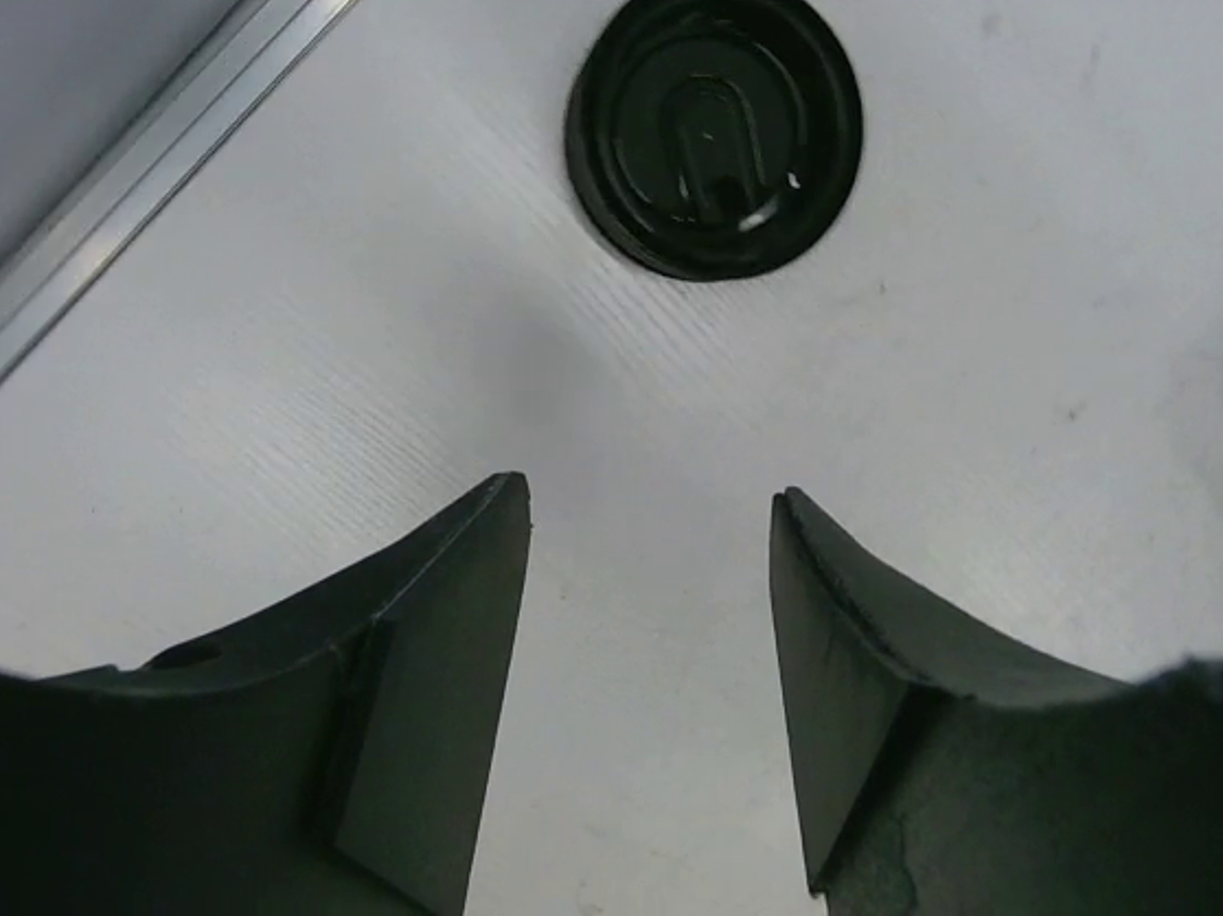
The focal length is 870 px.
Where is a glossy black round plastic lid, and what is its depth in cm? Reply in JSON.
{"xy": [715, 121], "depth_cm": 27.3}
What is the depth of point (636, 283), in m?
0.303
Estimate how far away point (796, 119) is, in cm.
27.2
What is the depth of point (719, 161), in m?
0.274
